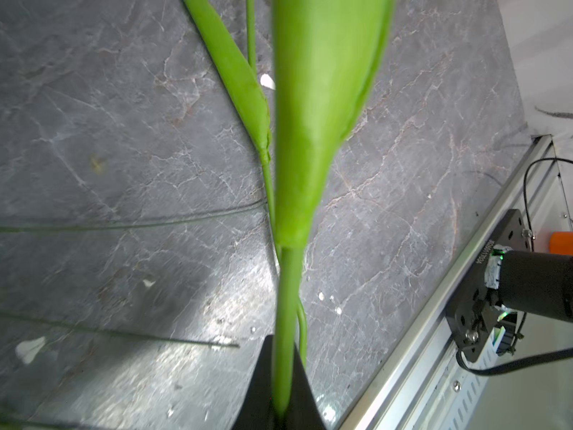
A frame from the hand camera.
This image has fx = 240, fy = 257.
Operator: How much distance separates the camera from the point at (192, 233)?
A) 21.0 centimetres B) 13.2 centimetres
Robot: B)
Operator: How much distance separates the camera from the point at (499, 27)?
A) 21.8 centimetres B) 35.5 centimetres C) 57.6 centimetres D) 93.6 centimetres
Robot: B)
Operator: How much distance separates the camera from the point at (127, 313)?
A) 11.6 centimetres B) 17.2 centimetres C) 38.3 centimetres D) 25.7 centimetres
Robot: A)
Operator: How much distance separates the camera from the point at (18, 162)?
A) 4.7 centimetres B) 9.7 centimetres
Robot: B)
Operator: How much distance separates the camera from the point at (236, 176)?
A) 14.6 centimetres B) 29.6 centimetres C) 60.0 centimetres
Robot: A)
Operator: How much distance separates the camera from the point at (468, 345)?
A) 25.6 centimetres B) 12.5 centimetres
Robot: A)
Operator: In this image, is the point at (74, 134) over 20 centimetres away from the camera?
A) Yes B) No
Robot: B)
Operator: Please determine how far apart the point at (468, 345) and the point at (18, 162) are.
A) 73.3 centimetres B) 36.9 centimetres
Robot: B)
